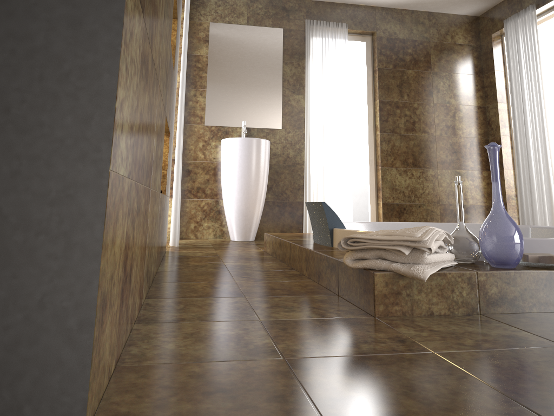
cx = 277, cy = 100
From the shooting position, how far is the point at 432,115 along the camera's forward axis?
16.6ft

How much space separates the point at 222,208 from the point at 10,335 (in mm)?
3868

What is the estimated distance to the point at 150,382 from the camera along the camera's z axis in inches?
32.5

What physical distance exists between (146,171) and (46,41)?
2.17 ft

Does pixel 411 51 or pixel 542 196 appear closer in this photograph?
pixel 542 196

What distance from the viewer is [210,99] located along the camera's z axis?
4638 mm

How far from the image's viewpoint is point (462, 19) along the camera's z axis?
539 centimetres

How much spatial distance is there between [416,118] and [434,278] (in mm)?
3773

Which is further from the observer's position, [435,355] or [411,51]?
[411,51]

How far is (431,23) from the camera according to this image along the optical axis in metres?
5.31

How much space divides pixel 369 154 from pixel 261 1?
1979mm

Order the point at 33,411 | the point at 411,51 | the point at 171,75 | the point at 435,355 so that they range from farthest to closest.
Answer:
the point at 411,51, the point at 171,75, the point at 435,355, the point at 33,411

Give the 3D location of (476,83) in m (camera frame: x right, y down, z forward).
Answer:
(2.25, -0.19, 5.25)

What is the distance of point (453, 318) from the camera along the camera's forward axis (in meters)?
1.34

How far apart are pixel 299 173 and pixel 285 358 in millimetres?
3699

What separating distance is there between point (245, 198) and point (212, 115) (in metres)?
0.95

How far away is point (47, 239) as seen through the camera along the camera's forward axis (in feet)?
2.22

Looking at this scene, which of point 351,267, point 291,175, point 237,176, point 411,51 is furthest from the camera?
point 411,51

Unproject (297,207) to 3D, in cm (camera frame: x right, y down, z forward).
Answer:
(20, 105, 458)

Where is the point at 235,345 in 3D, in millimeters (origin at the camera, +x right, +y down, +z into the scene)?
(-93, 551, 1053)

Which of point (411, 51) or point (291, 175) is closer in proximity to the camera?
point (291, 175)

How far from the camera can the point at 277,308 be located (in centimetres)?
144

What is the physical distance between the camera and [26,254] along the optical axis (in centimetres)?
67
